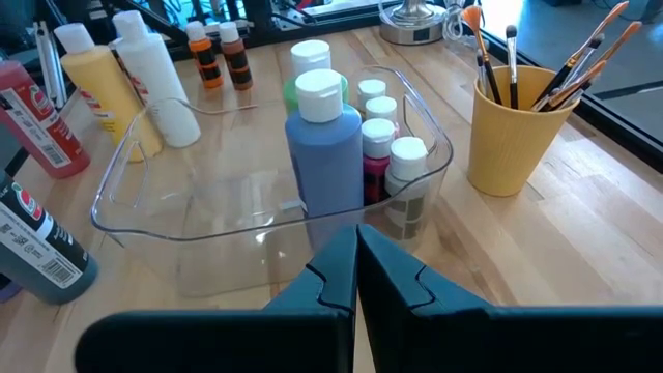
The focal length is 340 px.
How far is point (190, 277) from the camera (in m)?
0.269
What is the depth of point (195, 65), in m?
0.642
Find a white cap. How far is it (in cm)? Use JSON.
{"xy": [318, 82], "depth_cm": 19.4}
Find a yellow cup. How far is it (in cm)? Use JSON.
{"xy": [514, 134], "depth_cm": 27.7}
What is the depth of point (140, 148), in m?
0.427
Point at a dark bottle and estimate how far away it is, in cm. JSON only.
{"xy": [233, 50], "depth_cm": 51.8}
